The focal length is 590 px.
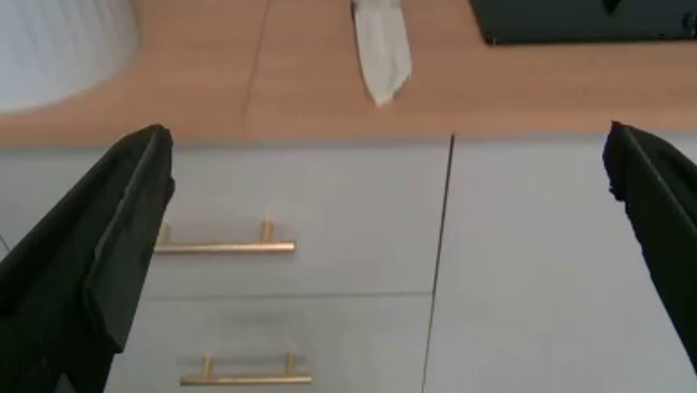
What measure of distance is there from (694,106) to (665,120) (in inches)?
1.05

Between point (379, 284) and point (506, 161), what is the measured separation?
0.669 ft

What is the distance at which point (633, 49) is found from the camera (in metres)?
0.469

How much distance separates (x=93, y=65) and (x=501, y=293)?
44.3 centimetres

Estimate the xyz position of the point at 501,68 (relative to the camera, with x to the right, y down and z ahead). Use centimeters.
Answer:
(12.0, -10.1, 45.3)

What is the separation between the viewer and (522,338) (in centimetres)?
69.1

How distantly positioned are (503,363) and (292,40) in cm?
48.5

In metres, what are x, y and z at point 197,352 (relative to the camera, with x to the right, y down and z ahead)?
(-0.180, 0.185, 0.706)

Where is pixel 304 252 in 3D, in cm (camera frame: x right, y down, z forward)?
(-4.2, 5.2, 55.4)

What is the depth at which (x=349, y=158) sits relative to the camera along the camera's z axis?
45.3 cm

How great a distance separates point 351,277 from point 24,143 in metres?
0.314

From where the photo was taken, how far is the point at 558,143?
440 millimetres

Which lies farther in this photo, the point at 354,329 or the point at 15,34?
the point at 354,329

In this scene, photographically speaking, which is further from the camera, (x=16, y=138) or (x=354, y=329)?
(x=354, y=329)

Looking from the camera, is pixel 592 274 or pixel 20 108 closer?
pixel 20 108

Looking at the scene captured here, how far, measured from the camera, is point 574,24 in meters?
0.492

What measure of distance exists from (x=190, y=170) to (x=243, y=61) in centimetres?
9.8

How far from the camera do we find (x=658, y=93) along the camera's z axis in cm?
43.1

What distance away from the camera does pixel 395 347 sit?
699 mm

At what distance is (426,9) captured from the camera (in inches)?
20.43

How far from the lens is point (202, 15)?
525mm
